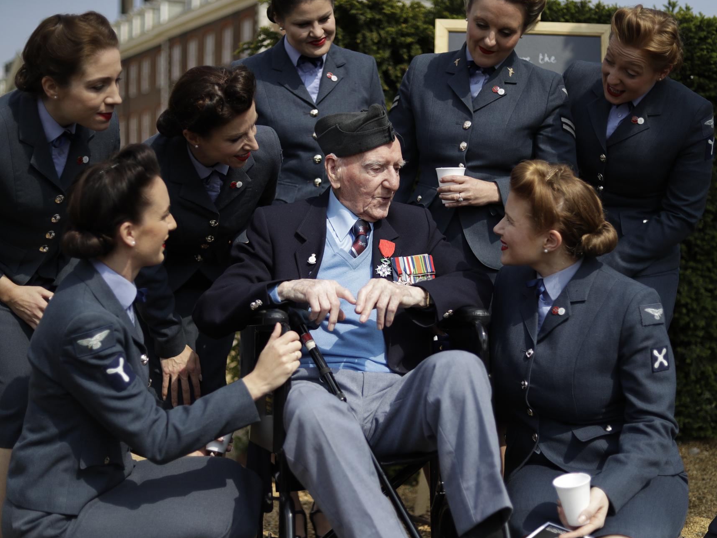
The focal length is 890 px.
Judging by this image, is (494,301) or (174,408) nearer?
(174,408)

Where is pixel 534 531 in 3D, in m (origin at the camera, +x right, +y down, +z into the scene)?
(0.53, 0.79, 2.67)

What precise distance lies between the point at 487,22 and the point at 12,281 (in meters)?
2.12

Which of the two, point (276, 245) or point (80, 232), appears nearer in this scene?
point (80, 232)

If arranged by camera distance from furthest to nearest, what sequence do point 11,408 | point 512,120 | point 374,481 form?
point 512,120 > point 11,408 > point 374,481

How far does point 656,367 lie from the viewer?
2.89 m

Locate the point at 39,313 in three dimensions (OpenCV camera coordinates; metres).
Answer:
(-1.14, 0.16, 3.18)

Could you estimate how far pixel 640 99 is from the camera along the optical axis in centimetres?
384

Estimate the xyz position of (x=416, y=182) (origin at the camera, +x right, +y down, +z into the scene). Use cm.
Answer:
(34, -50, 515)

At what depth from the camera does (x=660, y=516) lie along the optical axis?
2.77m

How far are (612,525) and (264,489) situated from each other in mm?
1215

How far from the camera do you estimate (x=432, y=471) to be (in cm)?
313

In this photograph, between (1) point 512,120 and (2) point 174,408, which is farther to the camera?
(1) point 512,120

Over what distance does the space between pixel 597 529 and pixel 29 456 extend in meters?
1.70

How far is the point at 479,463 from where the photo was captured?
259cm

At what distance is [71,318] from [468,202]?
68.0 inches

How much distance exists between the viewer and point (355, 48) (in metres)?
5.23

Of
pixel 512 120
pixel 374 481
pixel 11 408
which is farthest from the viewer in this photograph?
pixel 512 120

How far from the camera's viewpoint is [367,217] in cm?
344

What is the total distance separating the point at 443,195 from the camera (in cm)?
361

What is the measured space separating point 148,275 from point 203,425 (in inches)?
36.8

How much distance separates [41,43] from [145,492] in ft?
5.05

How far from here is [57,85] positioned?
3.06 m
